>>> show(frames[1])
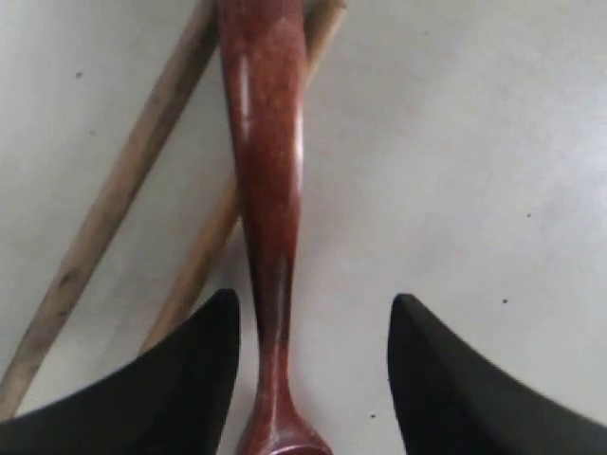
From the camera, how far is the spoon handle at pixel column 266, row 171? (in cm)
Depth: 10.2 cm.
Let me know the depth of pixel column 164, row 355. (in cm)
It's roughly 8.2 cm from the lens.
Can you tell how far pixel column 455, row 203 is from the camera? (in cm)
12.9 cm, roughly.
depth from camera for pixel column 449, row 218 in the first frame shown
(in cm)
13.1 cm, roughly.
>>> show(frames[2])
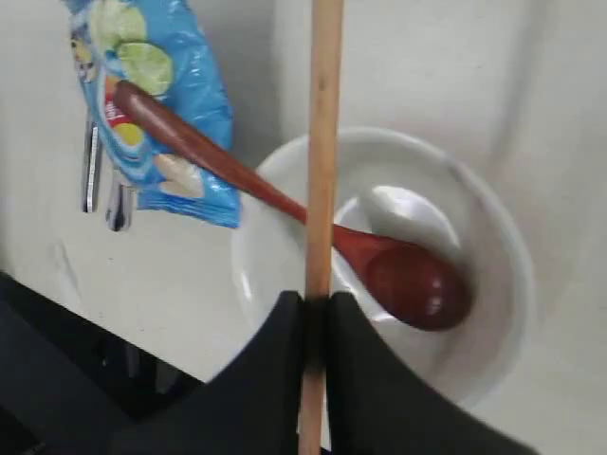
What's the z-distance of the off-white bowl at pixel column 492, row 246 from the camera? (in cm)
21.4 cm or so.
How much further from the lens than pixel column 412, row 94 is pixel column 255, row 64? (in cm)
Something like 3.5 cm.
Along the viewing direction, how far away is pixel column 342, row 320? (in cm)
9.8 cm, roughly.
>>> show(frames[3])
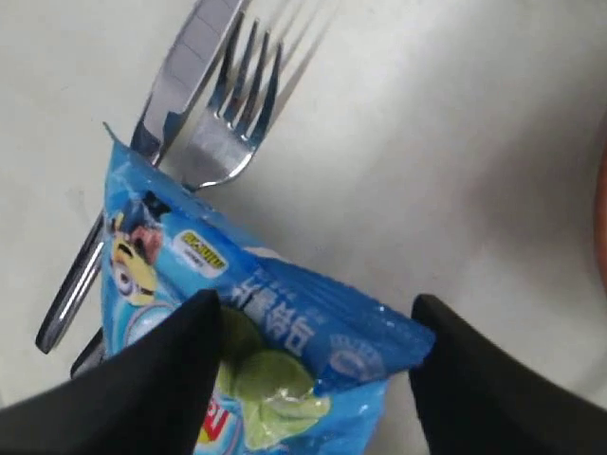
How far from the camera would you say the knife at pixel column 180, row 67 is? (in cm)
Approximately 17.9 cm.
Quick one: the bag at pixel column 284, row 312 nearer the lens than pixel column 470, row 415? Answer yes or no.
no
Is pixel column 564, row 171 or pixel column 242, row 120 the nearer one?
Should be pixel column 564, row 171.
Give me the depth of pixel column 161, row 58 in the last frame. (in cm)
18.1 cm.
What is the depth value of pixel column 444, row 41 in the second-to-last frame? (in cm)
The camera is 21.8 cm from pixel column 444, row 41 in the second-to-last frame.
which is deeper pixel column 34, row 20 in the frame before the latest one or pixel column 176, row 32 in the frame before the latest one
Pixel column 34, row 20 in the frame before the latest one, I'd say.
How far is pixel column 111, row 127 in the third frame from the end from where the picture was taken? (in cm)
The camera is 9.7 cm from pixel column 111, row 127 in the third frame from the end.
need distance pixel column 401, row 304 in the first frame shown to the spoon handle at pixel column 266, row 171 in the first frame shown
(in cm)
Straight line: 4.4 cm.
